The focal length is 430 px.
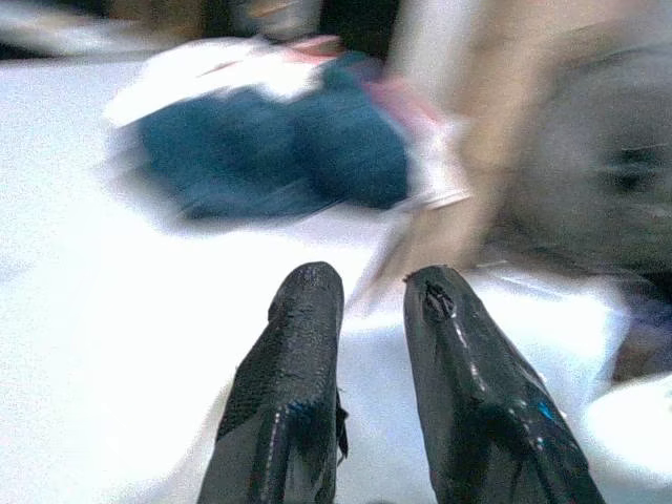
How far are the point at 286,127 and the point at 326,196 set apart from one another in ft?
0.274

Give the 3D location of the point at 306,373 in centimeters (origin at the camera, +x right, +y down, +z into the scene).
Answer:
(-0.4, 1.7, 6.2)

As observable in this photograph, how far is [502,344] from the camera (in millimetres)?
66

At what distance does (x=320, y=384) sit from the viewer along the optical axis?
61mm

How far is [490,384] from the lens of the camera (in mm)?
60

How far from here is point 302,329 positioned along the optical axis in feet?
0.224

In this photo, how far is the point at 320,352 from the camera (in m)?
0.066

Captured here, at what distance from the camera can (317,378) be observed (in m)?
0.062

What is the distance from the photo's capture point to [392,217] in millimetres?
473

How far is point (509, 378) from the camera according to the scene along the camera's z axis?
6.1cm

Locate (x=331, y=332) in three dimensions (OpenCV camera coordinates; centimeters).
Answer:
(-0.1, 1.3, 7.3)

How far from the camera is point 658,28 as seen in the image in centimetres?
87.6

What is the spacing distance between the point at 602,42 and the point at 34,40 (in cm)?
127.0

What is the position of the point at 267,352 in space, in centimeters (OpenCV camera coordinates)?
(-1.1, 1.5, 6.5)

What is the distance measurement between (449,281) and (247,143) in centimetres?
37.1
